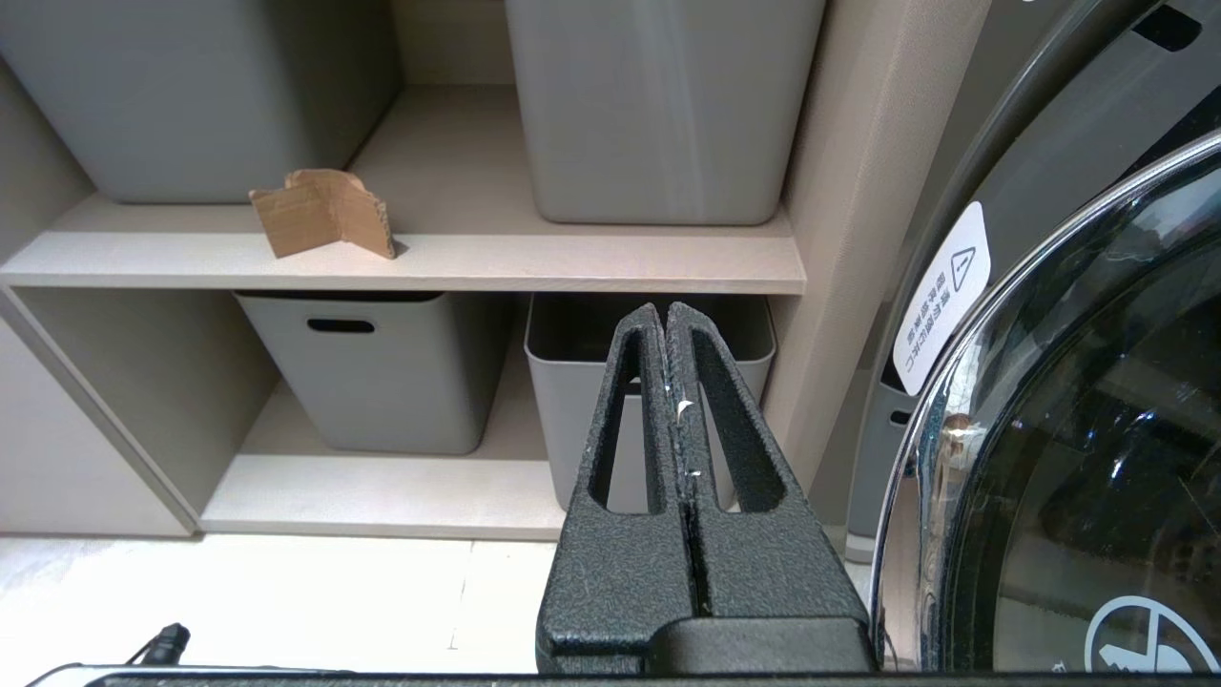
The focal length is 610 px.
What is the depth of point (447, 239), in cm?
57.1
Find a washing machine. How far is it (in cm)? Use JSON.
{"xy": [1087, 93], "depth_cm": 21.7}
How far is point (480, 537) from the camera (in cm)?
81.0
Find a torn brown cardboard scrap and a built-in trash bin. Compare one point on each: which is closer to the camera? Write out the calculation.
Torn brown cardboard scrap: pixel (316, 213), depth ≈ 54.2 cm
Built-in trash bin: pixel (387, 356), depth ≈ 72.3 cm
Depths: 54.2 < 72.3
Answer: torn brown cardboard scrap
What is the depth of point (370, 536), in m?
0.815
